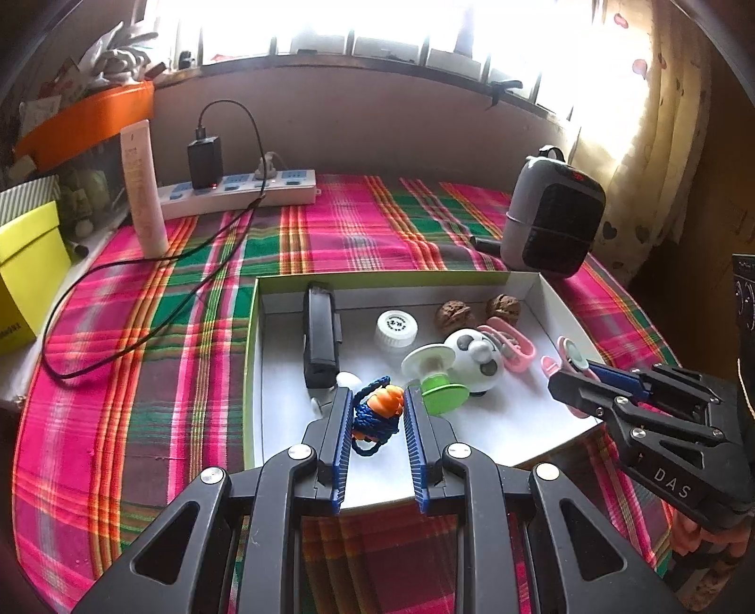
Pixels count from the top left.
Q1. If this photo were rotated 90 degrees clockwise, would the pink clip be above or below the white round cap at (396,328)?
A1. below

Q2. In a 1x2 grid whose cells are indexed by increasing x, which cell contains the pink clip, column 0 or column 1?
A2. column 1

